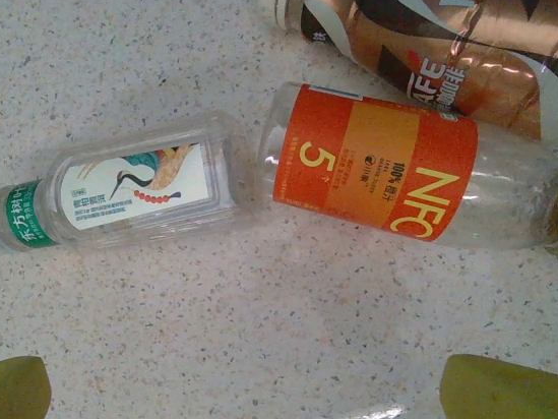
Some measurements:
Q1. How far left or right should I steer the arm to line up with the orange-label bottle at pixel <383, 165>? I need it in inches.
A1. right 2.3 in

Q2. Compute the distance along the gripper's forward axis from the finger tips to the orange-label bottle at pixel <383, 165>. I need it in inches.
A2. 3.5 in

